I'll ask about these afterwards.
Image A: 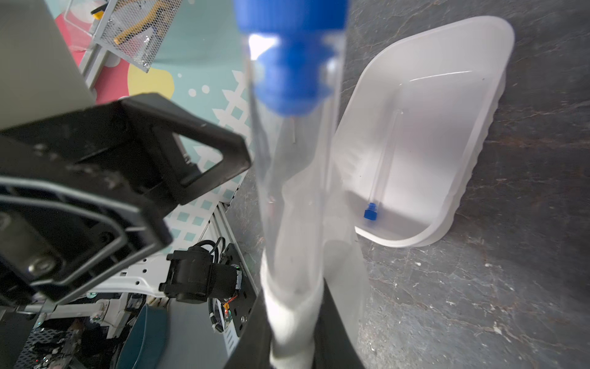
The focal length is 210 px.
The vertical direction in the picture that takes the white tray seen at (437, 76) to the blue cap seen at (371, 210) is down.
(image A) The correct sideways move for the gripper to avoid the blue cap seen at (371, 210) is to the left.
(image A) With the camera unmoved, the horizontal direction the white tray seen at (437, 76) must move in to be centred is left.
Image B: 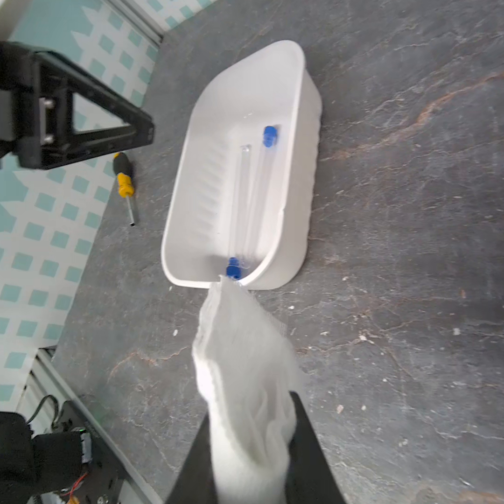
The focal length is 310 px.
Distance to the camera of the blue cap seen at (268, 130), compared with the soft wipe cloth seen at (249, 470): farther.
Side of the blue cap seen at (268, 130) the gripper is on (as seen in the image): left
